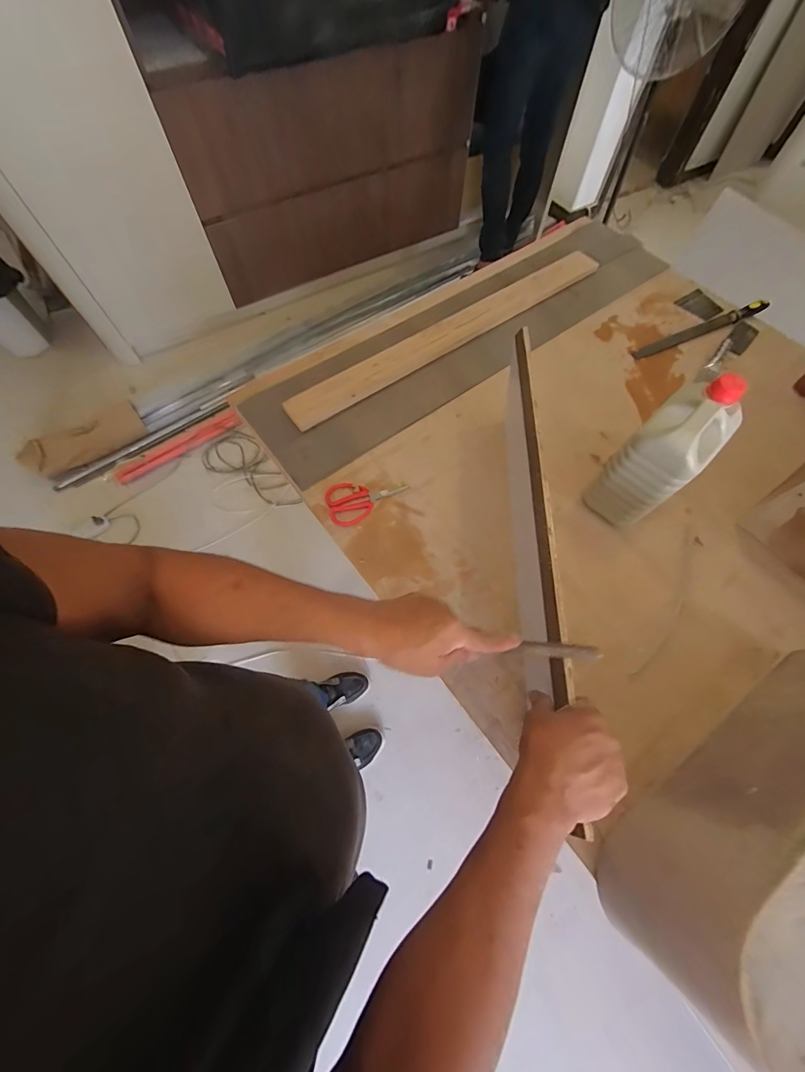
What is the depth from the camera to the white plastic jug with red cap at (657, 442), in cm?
65.0
